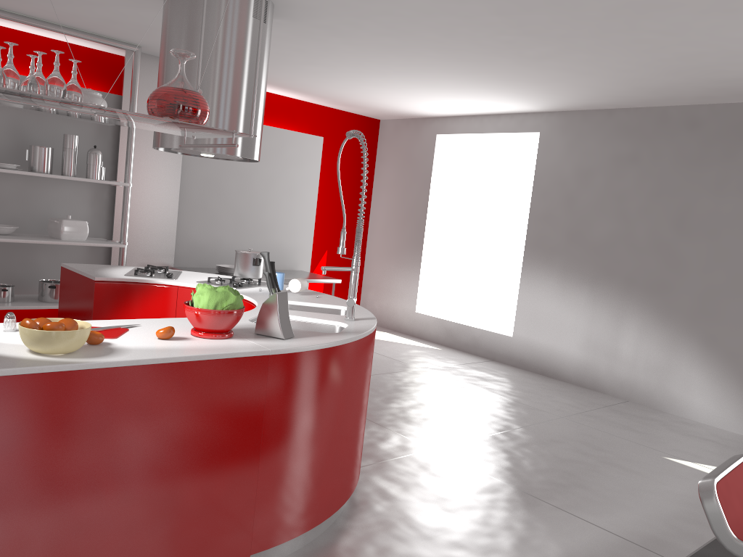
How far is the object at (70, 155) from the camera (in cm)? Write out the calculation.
Endpoints: (71, 134), (68, 176)
Physical size ≈ 33.3 cm
Size in the image = √((71 − 68)² + (176 − 134)²) = 42 px
Focal length ≈ 640 px
Distance from the camera = focal length × physical size ÷ size in the image = 640 × 33.3 ÷ 42 = 507.4 cm
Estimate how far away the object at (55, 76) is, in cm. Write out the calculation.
Endpoints: (61, 50), (53, 97)
Physical size ≈ 13.9 cm
Size in the image = √((61 − 53)² + (97 − 50)²) = 48 px
Distance from the camera = focal length × physical size ÷ size in the image = 640 × 13.9 ÷ 48 = 185.3 cm
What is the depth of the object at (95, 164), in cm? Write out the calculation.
Endpoints: (95, 145), (94, 179)
Physical size ≈ 27.7 cm
Size in the image = √((95 − 94)² + (179 − 145)²) = 34 px
Distance from the camera = focal length × physical size ÷ size in the image = 640 × 27.7 ÷ 34 = 521.4 cm
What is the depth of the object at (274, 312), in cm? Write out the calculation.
Endpoints: (279, 291), (280, 339)
Physical size ≈ 18.9 cm
Size in the image = √((280 − 279)² + (339 − 291)²) = 48 px
Distance from the camera = focal length × physical size ÷ size in the image = 640 × 18.9 ÷ 48 = 252.0 cm
